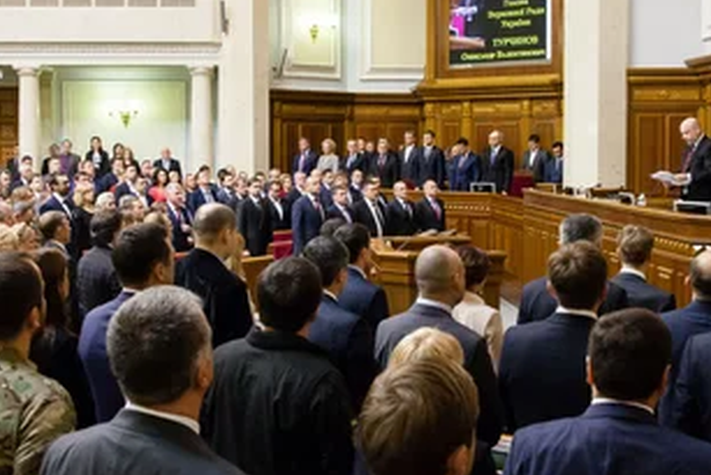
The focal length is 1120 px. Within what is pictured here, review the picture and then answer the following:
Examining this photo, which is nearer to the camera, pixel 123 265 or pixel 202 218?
pixel 123 265

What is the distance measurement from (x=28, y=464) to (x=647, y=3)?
13.0 metres

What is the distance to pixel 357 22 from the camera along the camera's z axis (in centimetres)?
1949

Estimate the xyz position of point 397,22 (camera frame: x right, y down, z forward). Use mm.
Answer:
(728, -3747, 19432)

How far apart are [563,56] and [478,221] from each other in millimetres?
2950

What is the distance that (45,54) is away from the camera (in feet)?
58.9

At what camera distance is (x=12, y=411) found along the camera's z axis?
8.75ft

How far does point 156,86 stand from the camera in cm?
2044

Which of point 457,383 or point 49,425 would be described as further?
point 49,425

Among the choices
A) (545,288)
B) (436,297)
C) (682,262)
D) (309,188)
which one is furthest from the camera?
(309,188)

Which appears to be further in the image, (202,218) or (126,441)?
(202,218)

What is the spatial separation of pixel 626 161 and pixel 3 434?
12.5m

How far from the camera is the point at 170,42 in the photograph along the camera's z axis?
1806 cm

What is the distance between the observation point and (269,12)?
61.5ft

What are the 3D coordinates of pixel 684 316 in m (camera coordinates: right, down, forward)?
(1.09, 0.26, 3.69)

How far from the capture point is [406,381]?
183cm

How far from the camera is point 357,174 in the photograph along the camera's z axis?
46.0ft

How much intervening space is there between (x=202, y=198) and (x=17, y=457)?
11106mm

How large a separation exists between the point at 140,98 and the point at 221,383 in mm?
17990

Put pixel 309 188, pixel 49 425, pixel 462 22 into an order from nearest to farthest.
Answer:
pixel 49 425, pixel 309 188, pixel 462 22

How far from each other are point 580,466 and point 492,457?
1.02 metres

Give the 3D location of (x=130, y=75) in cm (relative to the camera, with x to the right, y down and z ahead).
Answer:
(-407, -294, 2032)

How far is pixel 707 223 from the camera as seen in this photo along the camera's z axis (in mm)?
6861
